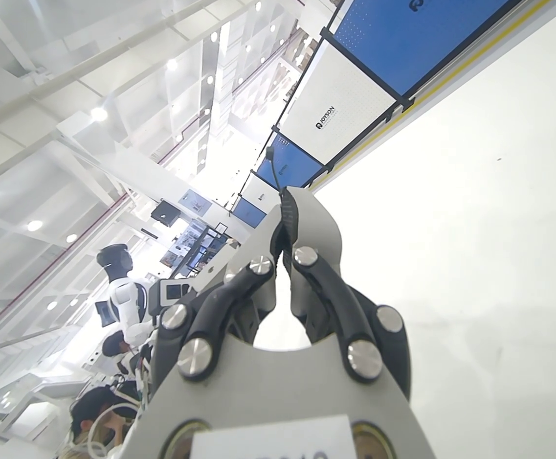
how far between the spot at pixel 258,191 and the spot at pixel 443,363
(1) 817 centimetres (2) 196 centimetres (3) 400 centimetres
3
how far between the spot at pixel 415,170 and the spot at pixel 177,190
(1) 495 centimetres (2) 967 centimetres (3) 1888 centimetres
1
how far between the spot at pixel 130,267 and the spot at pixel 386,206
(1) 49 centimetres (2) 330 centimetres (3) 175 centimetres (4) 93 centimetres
3
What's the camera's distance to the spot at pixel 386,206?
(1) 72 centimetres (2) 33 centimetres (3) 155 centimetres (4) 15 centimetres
2
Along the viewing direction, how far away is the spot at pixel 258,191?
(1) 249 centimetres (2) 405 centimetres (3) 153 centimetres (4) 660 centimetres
2
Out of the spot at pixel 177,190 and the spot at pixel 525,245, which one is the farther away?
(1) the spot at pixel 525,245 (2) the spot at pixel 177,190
2
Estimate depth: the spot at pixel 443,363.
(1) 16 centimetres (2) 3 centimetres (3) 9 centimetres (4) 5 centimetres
1
